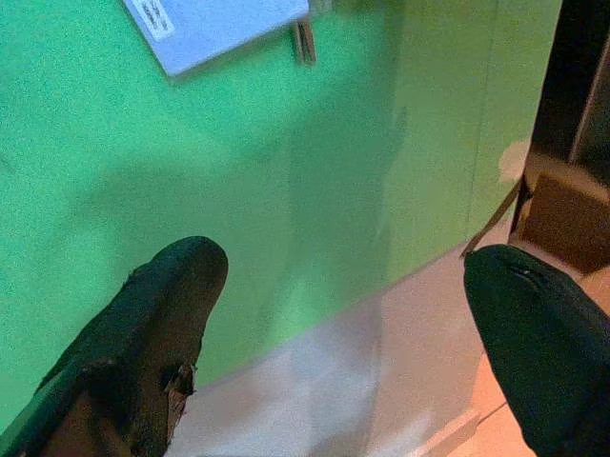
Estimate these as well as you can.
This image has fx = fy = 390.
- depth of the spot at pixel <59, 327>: 0.25 m
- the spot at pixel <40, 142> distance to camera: 0.19 m
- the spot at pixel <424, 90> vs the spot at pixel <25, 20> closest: the spot at pixel <25, 20>
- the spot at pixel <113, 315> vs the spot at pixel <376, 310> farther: the spot at pixel <376, 310>
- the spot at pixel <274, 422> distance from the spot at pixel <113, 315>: 0.43 m
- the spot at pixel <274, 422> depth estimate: 0.44 m
